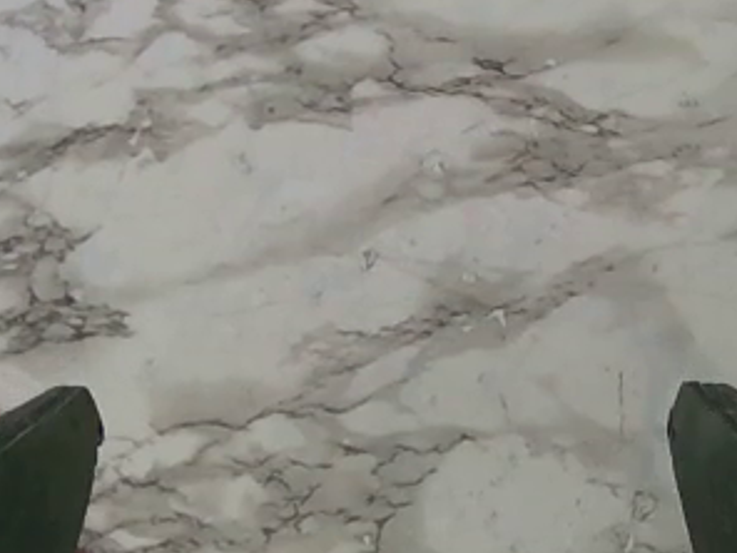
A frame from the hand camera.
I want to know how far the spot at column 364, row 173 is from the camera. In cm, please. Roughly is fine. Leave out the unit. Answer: 39
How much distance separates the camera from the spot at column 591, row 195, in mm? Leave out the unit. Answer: 348
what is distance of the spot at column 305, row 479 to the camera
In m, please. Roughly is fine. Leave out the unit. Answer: 0.34
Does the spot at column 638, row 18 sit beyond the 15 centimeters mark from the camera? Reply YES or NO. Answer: YES.
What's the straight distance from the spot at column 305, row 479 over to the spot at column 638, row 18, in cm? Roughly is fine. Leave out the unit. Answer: 21
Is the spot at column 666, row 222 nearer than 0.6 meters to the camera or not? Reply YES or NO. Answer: YES.
